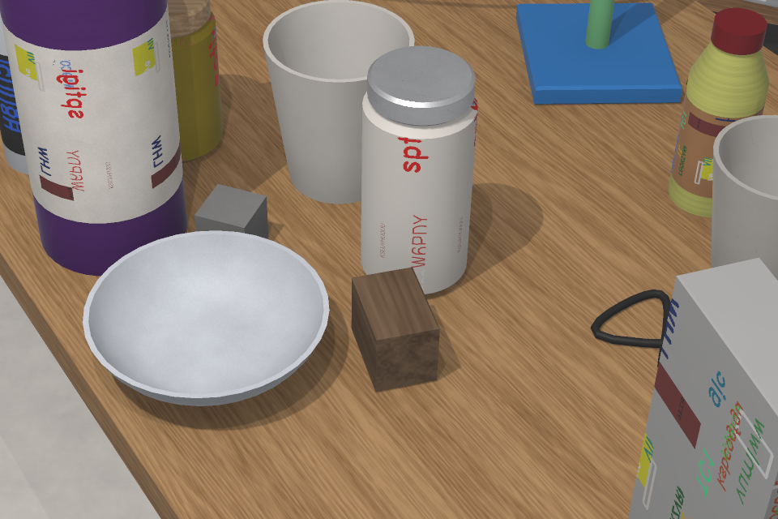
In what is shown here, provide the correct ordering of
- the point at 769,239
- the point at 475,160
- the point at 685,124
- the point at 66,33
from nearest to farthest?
the point at 66,33, the point at 769,239, the point at 685,124, the point at 475,160

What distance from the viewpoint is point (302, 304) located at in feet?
2.668

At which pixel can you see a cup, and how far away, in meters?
[327,104], 0.848 meters

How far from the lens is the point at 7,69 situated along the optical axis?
0.875 meters

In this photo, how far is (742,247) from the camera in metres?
0.827

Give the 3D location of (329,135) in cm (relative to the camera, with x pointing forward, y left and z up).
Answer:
(86.7, 3.5, 7.3)

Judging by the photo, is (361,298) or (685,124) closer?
(361,298)

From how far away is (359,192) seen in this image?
90.7 cm

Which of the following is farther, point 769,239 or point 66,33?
point 769,239

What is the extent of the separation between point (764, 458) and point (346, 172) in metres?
0.398

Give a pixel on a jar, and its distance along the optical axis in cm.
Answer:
(418, 165), 77.9 cm

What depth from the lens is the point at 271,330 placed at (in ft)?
2.683

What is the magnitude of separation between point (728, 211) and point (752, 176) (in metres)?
0.057

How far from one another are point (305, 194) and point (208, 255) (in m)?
0.100

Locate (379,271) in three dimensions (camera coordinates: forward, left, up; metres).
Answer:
(0.838, 0.005, -0.007)

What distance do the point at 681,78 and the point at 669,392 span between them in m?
0.449

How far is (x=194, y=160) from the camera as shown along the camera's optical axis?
94.1cm

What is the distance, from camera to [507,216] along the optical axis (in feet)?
2.969

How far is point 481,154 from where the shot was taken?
95.2 cm
